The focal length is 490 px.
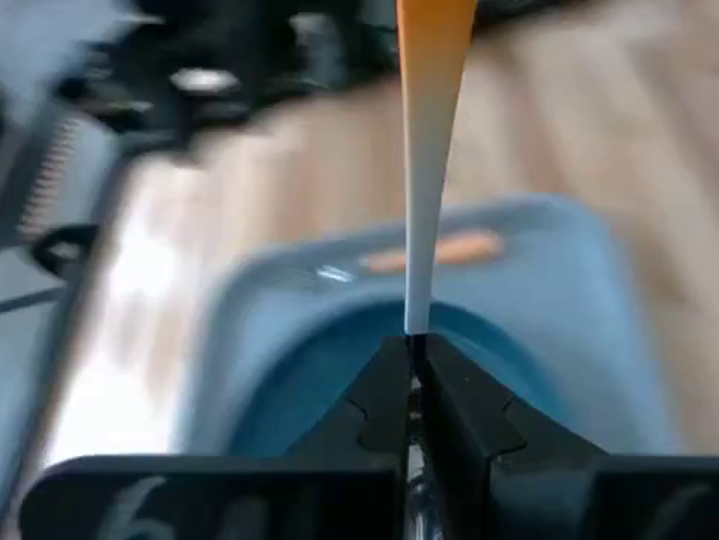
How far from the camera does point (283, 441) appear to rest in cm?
37.3

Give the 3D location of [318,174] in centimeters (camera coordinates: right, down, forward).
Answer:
(-4.4, -10.3, 53.1)

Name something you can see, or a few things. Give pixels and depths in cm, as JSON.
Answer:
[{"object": "spoon", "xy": [423, 180], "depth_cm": 8.6}]

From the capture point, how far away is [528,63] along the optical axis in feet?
1.621

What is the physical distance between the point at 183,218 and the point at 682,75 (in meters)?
0.532

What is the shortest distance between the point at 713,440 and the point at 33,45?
4.652 metres

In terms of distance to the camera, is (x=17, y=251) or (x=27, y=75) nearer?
(x=17, y=251)

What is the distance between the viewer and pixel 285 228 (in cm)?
50.8

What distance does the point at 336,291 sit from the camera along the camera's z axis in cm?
43.8

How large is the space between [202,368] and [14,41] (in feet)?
15.363

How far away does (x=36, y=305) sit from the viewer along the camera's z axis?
204.6 cm

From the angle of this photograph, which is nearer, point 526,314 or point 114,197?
point 526,314

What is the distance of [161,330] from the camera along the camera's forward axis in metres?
0.502

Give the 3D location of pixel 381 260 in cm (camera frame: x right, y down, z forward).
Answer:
(2.0, -0.9, 43.1)

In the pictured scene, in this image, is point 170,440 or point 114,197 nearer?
point 170,440

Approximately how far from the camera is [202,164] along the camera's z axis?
24.71 inches

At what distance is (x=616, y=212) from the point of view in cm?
37.3

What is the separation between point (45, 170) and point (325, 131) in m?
2.670
